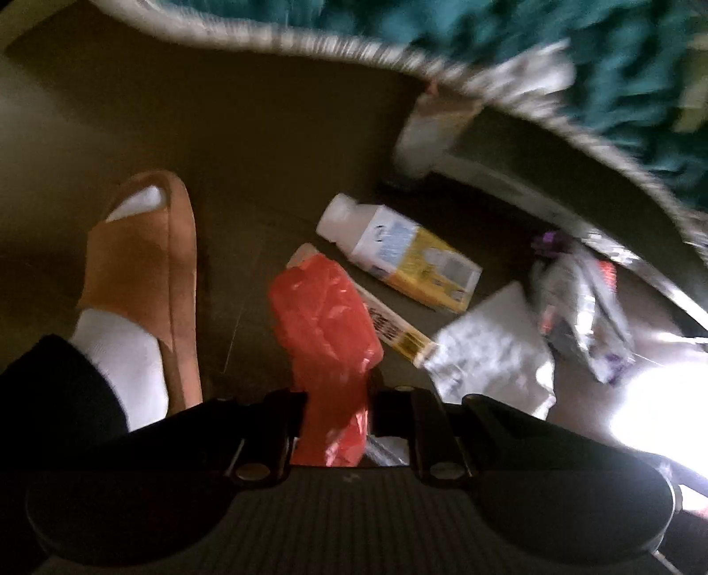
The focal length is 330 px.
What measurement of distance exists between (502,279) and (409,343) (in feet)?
0.374

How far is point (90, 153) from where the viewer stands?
0.929ft

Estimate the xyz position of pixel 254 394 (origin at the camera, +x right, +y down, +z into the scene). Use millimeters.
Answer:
(-91, 96, 294)

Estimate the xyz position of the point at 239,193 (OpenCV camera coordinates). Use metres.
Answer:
(-0.105, -0.093, 0.292)

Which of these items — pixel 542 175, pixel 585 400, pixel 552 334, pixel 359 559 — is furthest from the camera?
pixel 585 400

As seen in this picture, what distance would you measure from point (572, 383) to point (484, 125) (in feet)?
0.979

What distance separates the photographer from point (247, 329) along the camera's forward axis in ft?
0.964

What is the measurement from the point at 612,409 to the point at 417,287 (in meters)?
0.337

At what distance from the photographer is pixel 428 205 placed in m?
0.298

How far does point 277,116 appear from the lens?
29.1cm

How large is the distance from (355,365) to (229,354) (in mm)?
212

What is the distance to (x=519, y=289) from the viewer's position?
0.999ft

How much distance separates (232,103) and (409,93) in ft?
0.609

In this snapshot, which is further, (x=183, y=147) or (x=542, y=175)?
(x=183, y=147)

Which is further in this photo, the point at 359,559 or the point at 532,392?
the point at 532,392

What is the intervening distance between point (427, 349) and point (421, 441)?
0.774 ft

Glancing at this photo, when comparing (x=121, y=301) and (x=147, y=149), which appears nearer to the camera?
(x=121, y=301)

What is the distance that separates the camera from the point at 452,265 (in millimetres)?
248

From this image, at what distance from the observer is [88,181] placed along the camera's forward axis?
0.932 feet

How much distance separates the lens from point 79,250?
11.22 inches

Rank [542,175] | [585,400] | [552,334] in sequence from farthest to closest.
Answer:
[585,400], [552,334], [542,175]

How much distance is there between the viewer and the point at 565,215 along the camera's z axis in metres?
0.206

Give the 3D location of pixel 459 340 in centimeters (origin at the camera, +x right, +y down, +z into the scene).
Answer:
(10.4, 4.6, 30.3)
